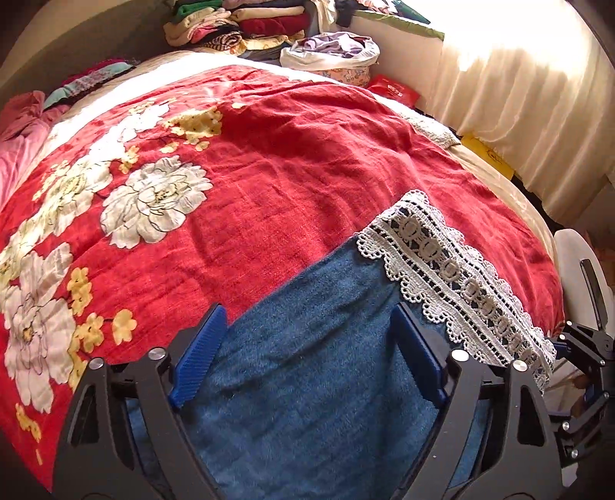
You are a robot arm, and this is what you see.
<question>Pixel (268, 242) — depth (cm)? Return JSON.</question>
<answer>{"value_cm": 15.4}</answer>
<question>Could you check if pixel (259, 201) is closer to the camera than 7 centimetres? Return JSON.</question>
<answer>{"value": false}</answer>
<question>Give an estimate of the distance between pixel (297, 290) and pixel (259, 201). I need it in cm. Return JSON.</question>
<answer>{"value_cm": 8.4}</answer>
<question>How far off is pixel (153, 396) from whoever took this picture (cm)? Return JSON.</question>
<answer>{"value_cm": 4.7}</answer>
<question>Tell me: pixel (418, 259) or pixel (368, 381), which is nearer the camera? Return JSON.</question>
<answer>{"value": "pixel (368, 381)"}</answer>
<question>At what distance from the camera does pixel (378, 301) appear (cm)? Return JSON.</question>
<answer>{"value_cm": 12.3}</answer>
